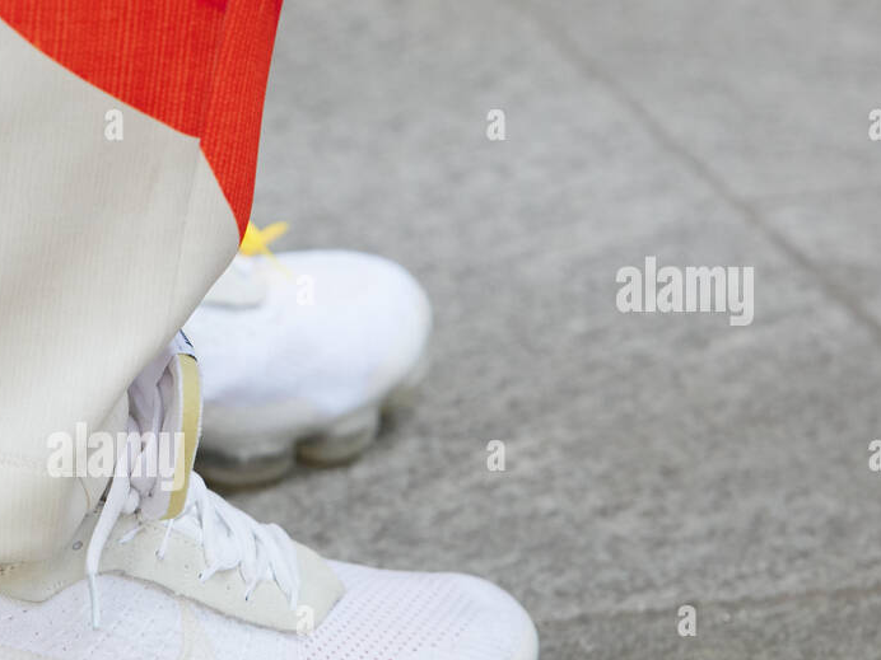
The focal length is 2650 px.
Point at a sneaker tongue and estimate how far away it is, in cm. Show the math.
Location: (166, 430)
Edges: (158, 519), (175, 336)
Size in pixels = sqrt((175 - 158)**2 + (519 - 336)**2) = 184 px
True size ~ 6.1 cm
Depth = focal length * true size / size in pixels = 2650 * 6.1 / 184 = 87.9 cm
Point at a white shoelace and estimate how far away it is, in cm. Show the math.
Location: (197, 511)
Edges: (121, 448), (297, 607)
Size in pixels = sqrt((297 - 121)**2 + (607 - 448)**2) = 237 px
True size ~ 8.3 cm
Depth = focal length * true size / size in pixels = 2650 * 8.3 / 237 = 92.8 cm
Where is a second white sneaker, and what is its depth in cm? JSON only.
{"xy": [253, 366], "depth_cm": 115.2}
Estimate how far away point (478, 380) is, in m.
1.275
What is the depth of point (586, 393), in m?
1.266
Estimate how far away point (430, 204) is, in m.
1.444
